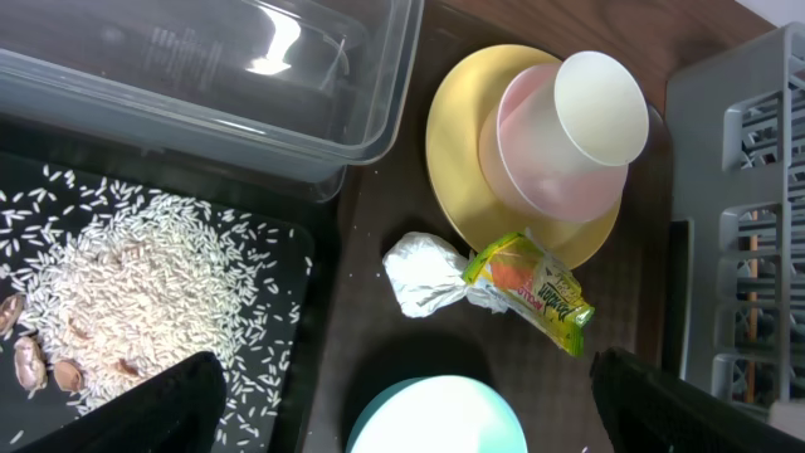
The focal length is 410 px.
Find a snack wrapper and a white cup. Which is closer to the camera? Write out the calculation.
Snack wrapper: pixel (516, 278), depth ≈ 28.2 cm
White cup: pixel (574, 131), depth ≈ 25.0 cm
Comparison: 25.0 < 28.2
Answer: white cup
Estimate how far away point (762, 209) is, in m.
0.316
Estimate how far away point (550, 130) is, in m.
0.250
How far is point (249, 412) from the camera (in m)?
0.244
